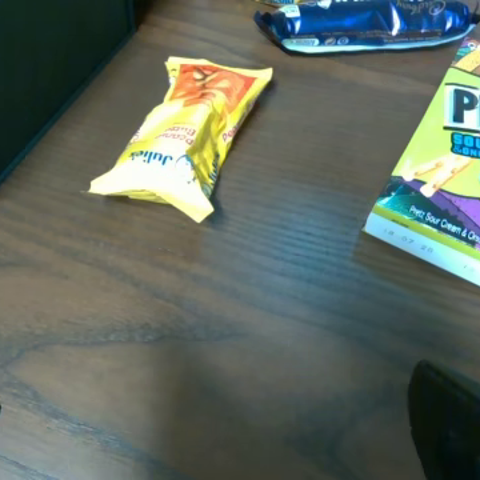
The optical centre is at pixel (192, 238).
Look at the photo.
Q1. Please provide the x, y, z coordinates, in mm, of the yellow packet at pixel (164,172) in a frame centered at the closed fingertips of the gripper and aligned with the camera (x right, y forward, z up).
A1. (-13, 109, 66)

